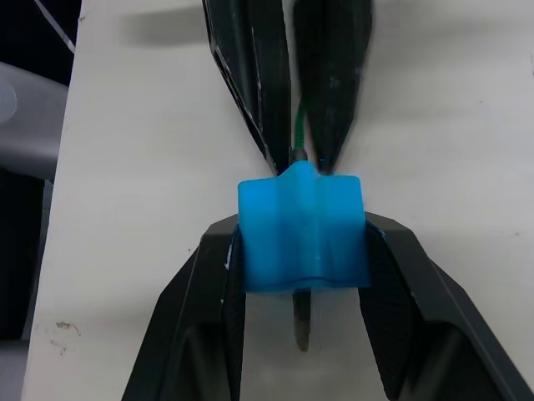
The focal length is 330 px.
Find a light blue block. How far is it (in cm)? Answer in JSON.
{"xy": [301, 216], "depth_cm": 7.6}
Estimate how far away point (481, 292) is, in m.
0.09
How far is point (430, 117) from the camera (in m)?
0.11
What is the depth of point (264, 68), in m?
0.09
